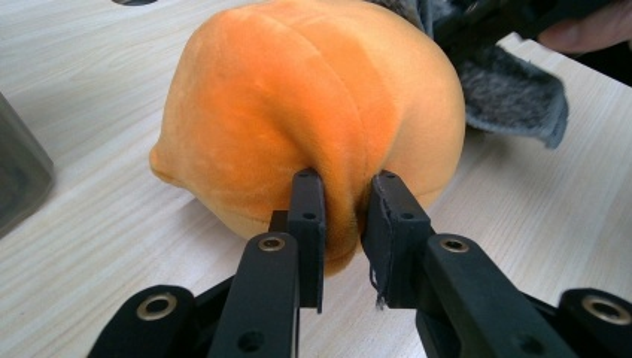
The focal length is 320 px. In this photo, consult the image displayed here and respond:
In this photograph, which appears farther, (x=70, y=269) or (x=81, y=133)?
(x=81, y=133)

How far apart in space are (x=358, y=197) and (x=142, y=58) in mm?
237

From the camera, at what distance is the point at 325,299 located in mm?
160

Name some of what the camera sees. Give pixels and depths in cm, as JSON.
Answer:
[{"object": "grey cloth", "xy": [514, 96], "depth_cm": 16.7}, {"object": "orange plush", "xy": [328, 127], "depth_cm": 8.5}]

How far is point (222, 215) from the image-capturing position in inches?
4.71

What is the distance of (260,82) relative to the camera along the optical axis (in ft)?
0.294

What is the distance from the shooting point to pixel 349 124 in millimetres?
86

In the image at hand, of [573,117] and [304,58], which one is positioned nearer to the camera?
[304,58]

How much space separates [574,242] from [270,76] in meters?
0.209

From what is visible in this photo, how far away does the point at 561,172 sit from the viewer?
0.736ft

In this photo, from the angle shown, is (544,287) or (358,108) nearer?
(358,108)

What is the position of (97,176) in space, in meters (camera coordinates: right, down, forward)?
(-0.127, -0.001, 0.187)

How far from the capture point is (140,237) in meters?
0.169

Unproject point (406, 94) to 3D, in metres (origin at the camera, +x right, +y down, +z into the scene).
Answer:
(0.026, -0.023, 0.090)

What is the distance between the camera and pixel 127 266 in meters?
0.160

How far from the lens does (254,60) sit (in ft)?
0.294

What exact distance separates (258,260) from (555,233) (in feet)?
0.673

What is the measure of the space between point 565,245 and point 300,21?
202mm
